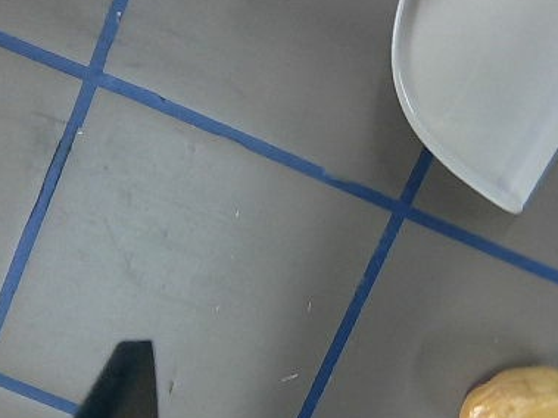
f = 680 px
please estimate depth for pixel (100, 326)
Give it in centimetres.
50.3cm
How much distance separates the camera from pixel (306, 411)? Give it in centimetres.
51.1cm
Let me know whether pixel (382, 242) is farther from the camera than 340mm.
Yes
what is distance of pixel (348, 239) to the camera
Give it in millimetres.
498mm
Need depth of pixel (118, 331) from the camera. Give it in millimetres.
504mm
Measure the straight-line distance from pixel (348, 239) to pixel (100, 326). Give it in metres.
0.191m
